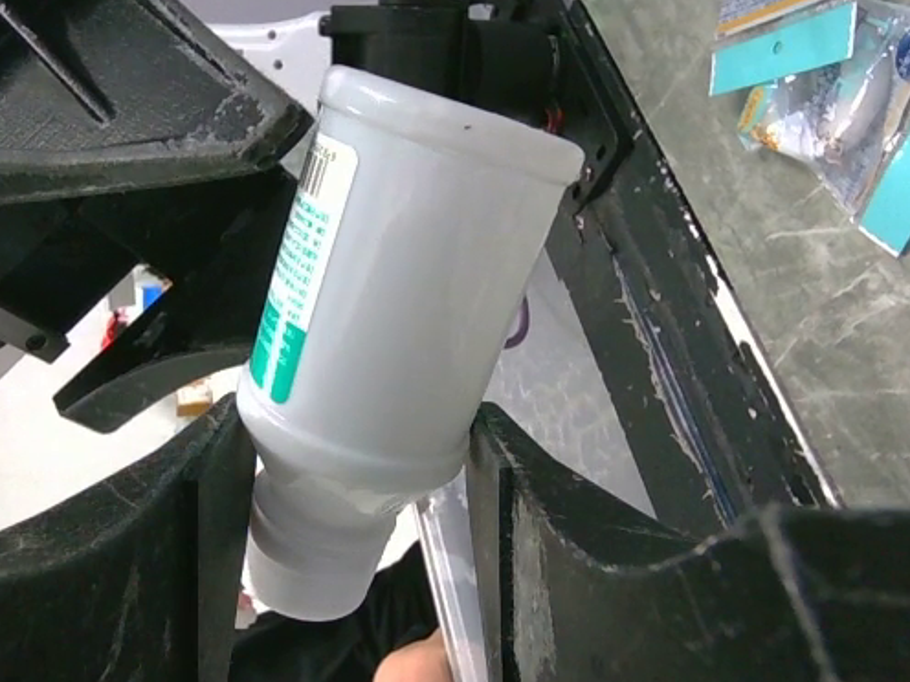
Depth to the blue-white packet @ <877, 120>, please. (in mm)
The camera is 257 mm from the blue-white packet @ <877, 120>.
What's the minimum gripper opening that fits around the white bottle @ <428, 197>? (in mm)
I'd say 39 mm.
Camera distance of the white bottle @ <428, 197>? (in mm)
Its depth is about 104 mm.
